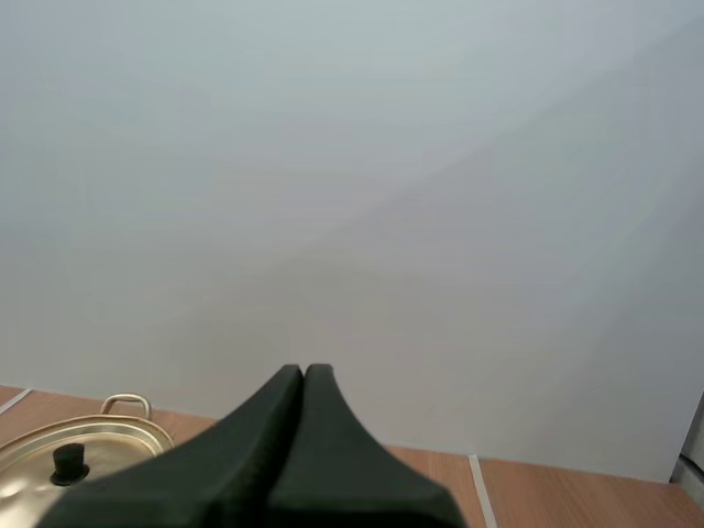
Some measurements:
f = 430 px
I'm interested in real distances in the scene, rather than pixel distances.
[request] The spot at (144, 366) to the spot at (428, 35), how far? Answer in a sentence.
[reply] They're about 519 mm apart.
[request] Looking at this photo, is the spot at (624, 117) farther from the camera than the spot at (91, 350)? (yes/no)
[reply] no
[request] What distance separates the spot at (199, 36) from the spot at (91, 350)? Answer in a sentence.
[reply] It's about 411 mm.
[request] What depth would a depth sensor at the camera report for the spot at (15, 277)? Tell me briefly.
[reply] Looks like 538 mm.
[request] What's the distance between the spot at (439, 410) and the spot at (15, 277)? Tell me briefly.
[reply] Around 563 mm, point to point.
